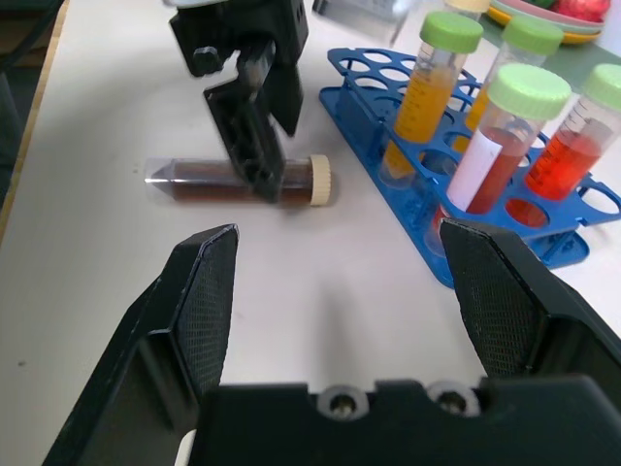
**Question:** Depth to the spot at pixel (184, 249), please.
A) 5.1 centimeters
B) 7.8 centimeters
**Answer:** B) 7.8 centimeters

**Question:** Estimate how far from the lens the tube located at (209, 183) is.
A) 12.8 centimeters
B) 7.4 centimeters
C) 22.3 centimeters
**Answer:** C) 22.3 centimeters

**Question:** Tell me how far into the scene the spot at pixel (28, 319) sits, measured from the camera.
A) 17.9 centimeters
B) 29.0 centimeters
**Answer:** A) 17.9 centimeters

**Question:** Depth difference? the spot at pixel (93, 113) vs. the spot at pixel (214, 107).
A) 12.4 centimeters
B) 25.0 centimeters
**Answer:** A) 12.4 centimeters

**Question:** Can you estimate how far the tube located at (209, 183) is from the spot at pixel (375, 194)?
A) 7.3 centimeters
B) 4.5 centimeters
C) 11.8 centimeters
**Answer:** C) 11.8 centimeters

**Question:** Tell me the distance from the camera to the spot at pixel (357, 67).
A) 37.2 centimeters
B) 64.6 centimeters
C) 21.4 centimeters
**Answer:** A) 37.2 centimeters

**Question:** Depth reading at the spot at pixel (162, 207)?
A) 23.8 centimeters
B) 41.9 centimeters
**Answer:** A) 23.8 centimeters

